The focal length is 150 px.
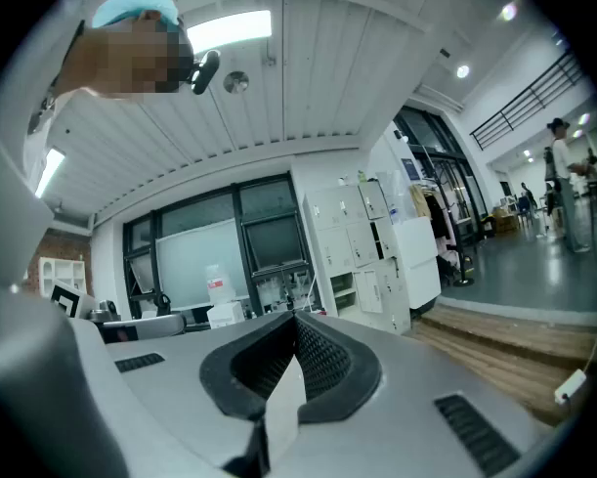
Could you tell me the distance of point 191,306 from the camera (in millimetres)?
1919

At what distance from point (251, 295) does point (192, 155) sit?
2.185 m

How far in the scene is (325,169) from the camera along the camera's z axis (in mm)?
2082

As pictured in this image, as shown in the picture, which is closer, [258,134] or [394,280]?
[394,280]

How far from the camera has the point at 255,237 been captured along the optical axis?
2220 millimetres

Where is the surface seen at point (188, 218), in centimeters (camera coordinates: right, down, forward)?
(-187.4, -35.2, 214.7)

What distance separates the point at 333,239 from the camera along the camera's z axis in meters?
1.464

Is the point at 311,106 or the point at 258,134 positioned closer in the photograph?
the point at 311,106

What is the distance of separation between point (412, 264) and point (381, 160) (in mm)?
1811

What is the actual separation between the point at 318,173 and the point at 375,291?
5.643ft

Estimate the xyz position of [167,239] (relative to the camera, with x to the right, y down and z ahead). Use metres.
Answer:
(-2.259, -0.002, 2.046)

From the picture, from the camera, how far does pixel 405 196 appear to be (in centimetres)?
157.0

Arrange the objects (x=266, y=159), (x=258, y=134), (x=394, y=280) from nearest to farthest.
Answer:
(x=394, y=280), (x=258, y=134), (x=266, y=159)

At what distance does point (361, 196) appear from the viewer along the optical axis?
1.561 m

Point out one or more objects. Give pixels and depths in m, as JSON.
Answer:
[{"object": "white panel", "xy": [416, 255], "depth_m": 1.398}, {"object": "lockers", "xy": [358, 240], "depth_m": 1.477}]

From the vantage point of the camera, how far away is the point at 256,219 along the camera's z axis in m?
2.131

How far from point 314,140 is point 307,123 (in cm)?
31.5

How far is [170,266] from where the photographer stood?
6.505 feet
